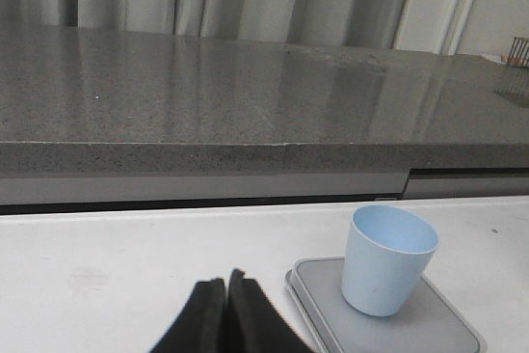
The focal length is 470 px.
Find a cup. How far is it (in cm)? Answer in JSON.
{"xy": [382, 247], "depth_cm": 39.0}
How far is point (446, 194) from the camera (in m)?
0.758
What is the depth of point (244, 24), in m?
1.213
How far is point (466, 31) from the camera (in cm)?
130.9
